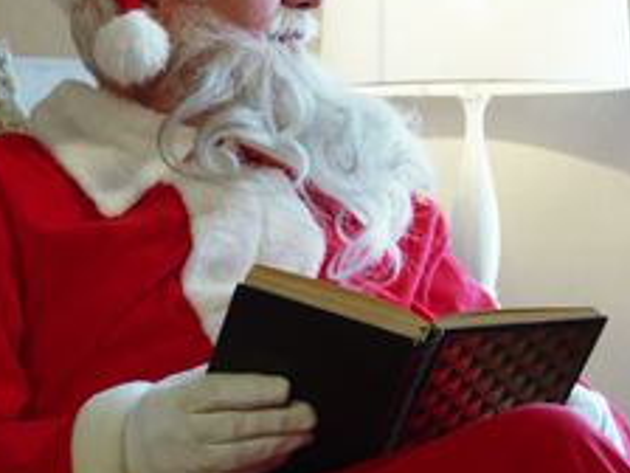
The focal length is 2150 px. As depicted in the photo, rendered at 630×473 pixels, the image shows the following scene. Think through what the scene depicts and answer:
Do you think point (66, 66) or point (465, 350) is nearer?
point (465, 350)

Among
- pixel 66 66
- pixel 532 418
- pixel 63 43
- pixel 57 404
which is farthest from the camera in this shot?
pixel 63 43

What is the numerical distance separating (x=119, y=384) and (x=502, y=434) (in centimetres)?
43

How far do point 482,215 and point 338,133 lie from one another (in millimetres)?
758

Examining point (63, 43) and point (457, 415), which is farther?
point (63, 43)

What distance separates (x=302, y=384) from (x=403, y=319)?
103 mm

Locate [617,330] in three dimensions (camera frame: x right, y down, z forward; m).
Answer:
(0.40, 0.12, 2.84)

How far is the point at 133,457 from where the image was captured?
146cm

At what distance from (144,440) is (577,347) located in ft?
1.00

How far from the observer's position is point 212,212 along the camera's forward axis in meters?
1.75

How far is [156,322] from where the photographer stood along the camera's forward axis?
1.71 metres

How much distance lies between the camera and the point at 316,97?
182cm

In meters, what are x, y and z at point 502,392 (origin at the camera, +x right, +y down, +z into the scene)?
(0.13, 0.10, 1.45)

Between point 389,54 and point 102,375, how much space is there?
0.90 meters

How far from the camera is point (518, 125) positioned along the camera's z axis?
285 centimetres

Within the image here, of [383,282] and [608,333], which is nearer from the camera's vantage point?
[383,282]

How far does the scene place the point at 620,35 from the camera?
2.54 metres

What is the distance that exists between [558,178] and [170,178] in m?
1.15

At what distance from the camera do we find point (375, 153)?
1.84 metres

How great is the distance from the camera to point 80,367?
1.70 metres

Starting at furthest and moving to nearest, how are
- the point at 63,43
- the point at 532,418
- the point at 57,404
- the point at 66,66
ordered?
1. the point at 63,43
2. the point at 66,66
3. the point at 57,404
4. the point at 532,418

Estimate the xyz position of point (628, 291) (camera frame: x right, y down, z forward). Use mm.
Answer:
(411, 72, 2845)

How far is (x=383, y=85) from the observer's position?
2515mm
